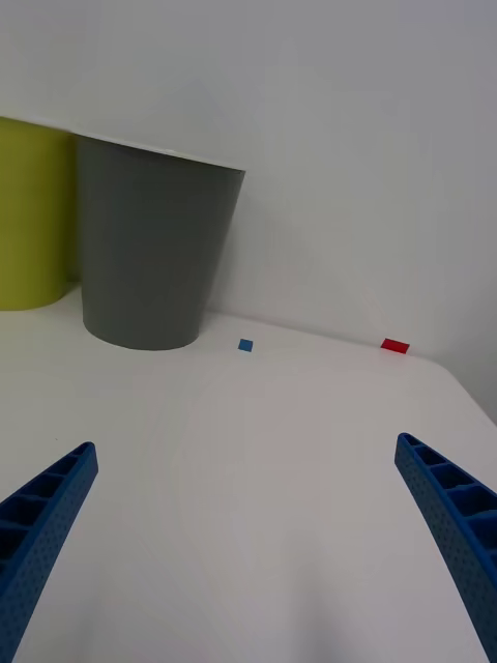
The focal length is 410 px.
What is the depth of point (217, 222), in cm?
46.5
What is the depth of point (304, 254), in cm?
63.5
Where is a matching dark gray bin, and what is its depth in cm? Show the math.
Location: (150, 247)
Edges: (79, 236), (216, 265)
Span in the image = √((216 − 79)² + (265 − 236)²) = 140 px
Actual span ≈ 16.4 cm
Distance from the camera = focal length × actual span / span in the image = 410 × 16.4 / 140 = 48.0 cm
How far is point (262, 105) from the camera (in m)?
0.550
